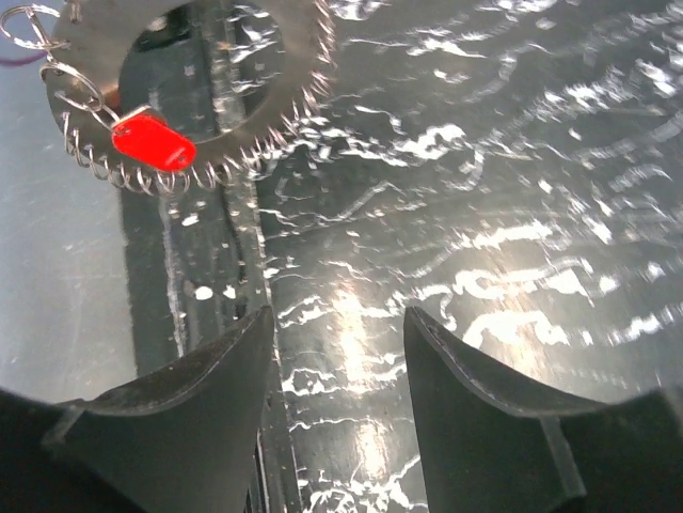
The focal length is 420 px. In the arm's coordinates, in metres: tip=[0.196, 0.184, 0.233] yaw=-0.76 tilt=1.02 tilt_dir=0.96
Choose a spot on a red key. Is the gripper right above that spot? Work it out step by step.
Red key: pixel (141, 136)
Spot straight below the gripper: (401, 318)
Error right in the image ≈ -0.093 m
Error up in the image ≈ 0.080 m
Image right, in the arm's axes = (cos(yaw), sin(yaw)) = (cos(-0.76), sin(-0.76)) = (0.725, -0.689)
Image up, in the arm's axes = (-sin(yaw), cos(yaw)) = (0.689, 0.725)
Move = error right × image right + error up × image up = -0.093 × (0.725, -0.689) + 0.080 × (0.689, 0.725) = (-0.012, 0.122) m
New position = tip + move = (0.196, 0.184) + (-0.012, 0.122) = (0.184, 0.306) m
Distance to move = √((-0.012)² + 0.122²) = 0.123 m
Lined up (within 0.02 m)? 0.123 ≥ 0.02, so no
